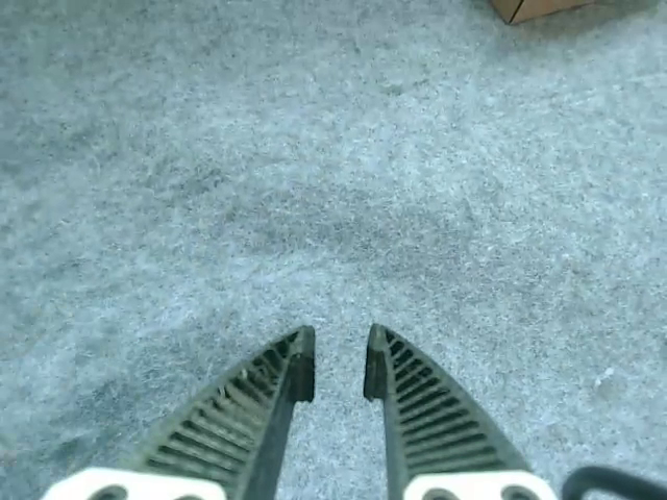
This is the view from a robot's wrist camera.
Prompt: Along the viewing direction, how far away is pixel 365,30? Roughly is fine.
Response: roughly 31 centimetres

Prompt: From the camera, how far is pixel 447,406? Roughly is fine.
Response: roughly 10 centimetres

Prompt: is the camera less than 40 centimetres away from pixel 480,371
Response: yes

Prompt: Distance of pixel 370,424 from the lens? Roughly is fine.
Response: roughly 21 centimetres

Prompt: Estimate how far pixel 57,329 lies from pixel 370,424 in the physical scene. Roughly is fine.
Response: roughly 15 centimetres

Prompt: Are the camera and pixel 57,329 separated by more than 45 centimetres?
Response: no

